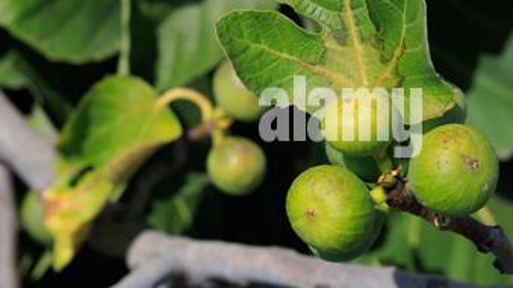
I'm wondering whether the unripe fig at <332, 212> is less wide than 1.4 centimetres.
No
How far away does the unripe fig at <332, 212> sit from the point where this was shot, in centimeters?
About 53.5 centimetres
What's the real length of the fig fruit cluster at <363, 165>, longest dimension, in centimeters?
About 6.6 centimetres
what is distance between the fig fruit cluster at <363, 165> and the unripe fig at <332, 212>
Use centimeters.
About 3.0 centimetres
